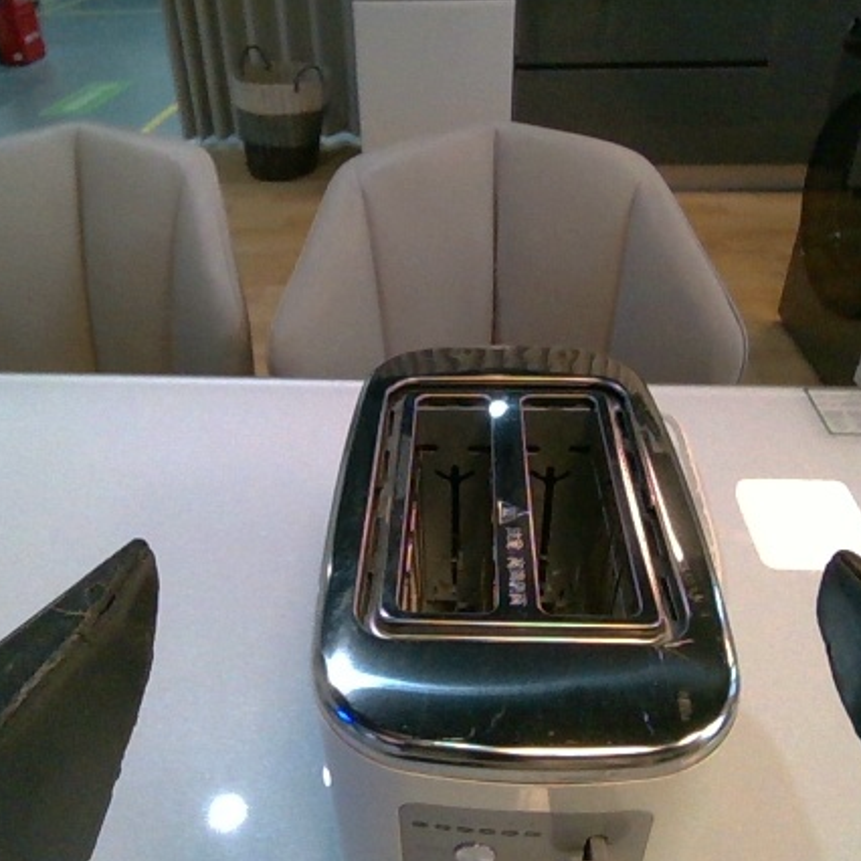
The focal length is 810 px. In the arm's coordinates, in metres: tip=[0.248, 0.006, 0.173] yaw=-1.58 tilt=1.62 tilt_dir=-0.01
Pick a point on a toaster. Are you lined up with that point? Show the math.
Toaster: at (522, 710)
Going straight down, the gripper lands: below the picture
Gap right in the picture ≈ 0.021 m
Gap up in the picture ≈ 0.107 m
Picture right, in the arm's axes = (cos(yaw), sin(yaw)) = (cos(-1.58), sin(-1.58)) = (-0.009, -1.000)
Picture up, in the arm's axes = (-sin(yaw), cos(yaw)) = (1.000, -0.009)
Move = gap right × picture right + gap up × picture up = 0.021 × (-0.009, -1.000) + 0.107 × (1.000, -0.009) = (0.107, -0.022) m
New position = tip + move = (0.248, 0.006) + (0.107, -0.022) = (0.355, -0.016) m
Length of the move = √(0.107² + (-0.022)²) = 0.109 m
Lined up (within 0.02 m)? 0.109 ≥ 0.02, so no
